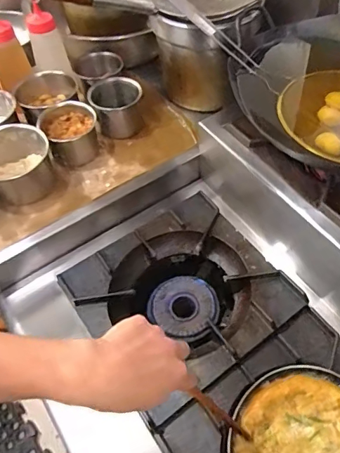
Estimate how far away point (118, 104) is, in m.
0.823
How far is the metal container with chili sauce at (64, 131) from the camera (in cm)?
81.5
